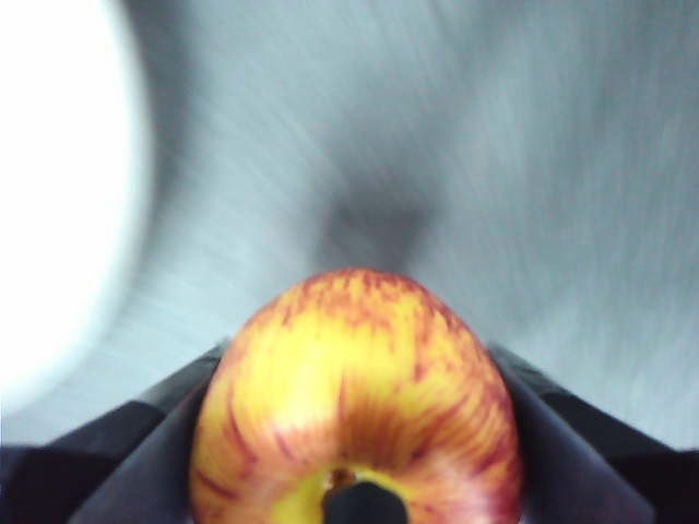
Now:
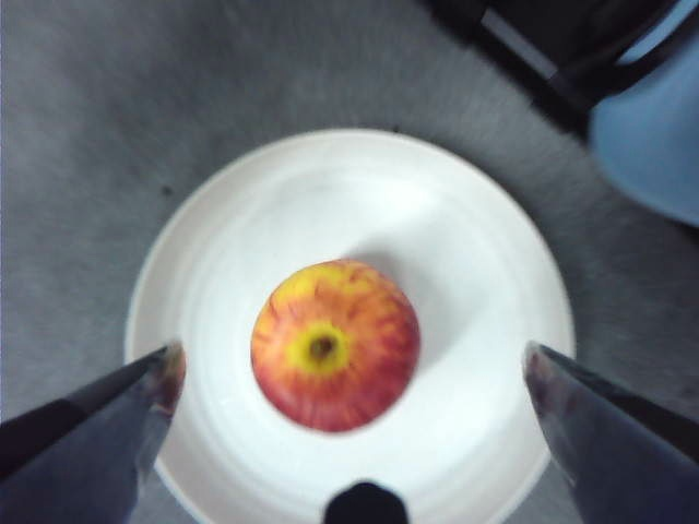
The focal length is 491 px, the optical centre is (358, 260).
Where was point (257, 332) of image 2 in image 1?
moved
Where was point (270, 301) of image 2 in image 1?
moved
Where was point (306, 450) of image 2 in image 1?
out of view
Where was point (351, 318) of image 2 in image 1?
moved
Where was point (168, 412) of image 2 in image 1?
on the gripper
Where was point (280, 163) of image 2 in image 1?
out of view
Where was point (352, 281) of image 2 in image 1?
moved
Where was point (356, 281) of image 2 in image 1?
moved
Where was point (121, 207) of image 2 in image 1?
out of view
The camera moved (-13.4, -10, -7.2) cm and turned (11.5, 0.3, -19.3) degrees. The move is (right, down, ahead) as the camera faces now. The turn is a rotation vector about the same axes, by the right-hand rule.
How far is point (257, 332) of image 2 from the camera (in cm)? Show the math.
Match in image 1: it moved, so can't triangulate
Depth: about 18.6 cm
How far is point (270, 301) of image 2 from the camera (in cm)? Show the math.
Match in image 1: it moved, so can't triangulate
Depth: about 18.7 cm
